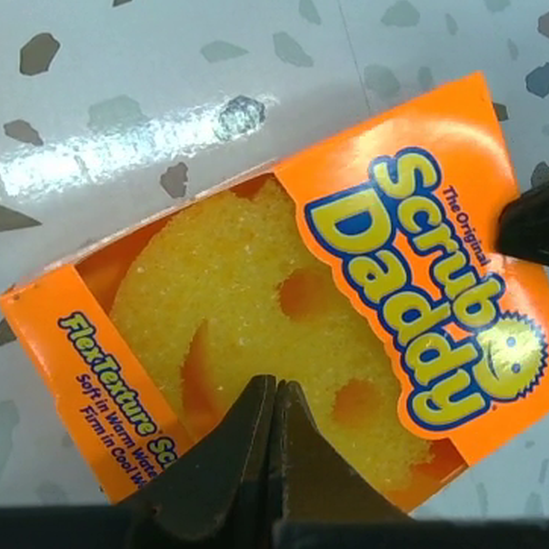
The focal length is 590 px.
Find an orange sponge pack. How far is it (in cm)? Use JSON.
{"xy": [345, 273], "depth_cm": 14.8}
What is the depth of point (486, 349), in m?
0.166
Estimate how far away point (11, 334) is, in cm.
16.4
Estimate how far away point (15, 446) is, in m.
0.165
